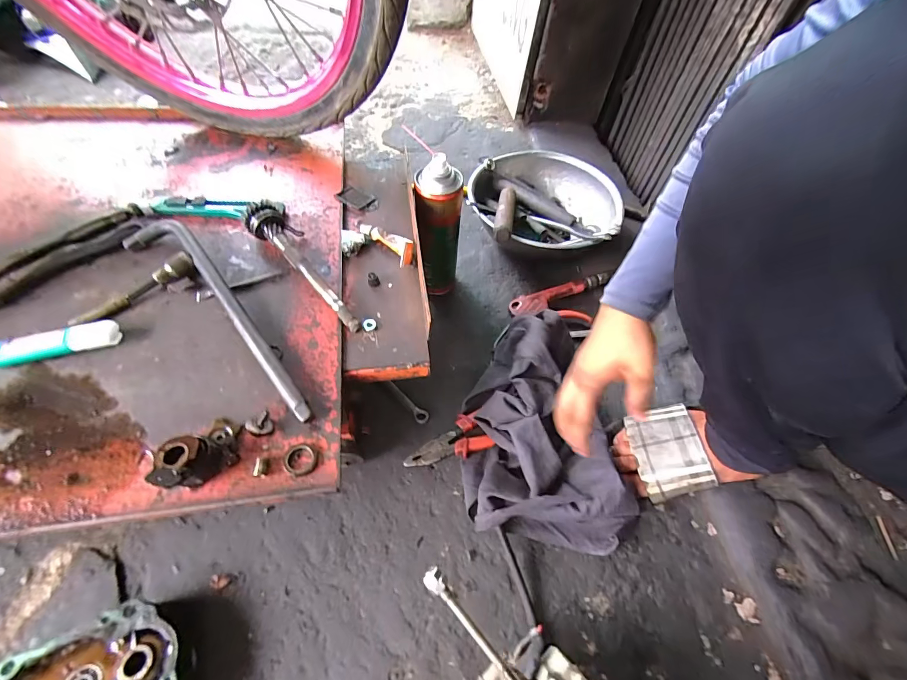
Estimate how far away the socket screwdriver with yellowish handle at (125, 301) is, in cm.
39.2
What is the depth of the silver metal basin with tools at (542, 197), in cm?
68.9
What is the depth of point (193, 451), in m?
0.29
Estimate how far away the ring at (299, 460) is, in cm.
32.4
